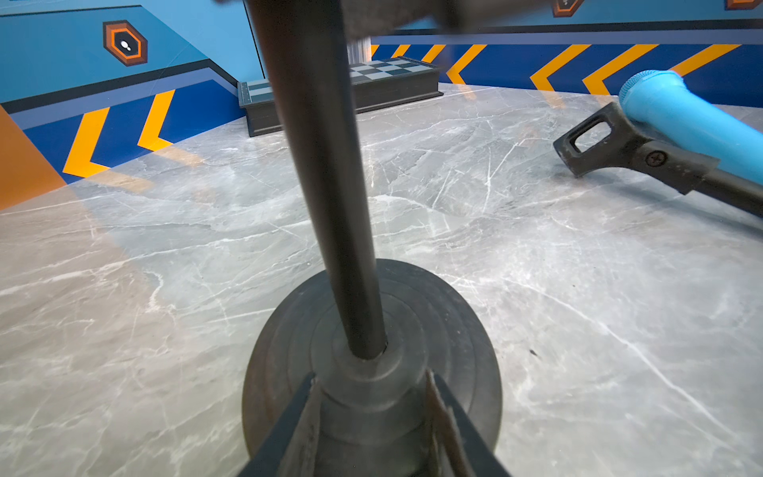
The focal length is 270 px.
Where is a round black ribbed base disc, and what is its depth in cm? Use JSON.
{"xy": [372, 441], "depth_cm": 9.2}
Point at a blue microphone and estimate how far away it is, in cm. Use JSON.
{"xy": [658, 101], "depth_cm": 27.6}
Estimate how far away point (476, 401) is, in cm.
10.3
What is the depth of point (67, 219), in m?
0.248
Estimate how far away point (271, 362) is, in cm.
11.8
